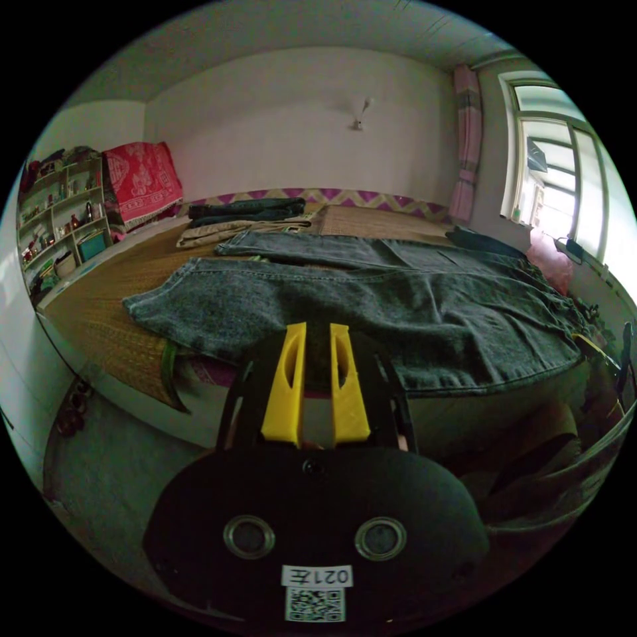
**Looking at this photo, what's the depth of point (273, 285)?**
~30.6cm

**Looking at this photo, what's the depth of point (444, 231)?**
~110.8cm

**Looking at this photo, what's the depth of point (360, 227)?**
~77.4cm

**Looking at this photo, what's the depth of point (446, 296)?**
~29.1cm

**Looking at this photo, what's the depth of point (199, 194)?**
~189.6cm

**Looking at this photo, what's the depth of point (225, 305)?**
~23.2cm

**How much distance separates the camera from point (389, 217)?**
~125.4cm

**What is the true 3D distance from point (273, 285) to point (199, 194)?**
~284.2cm

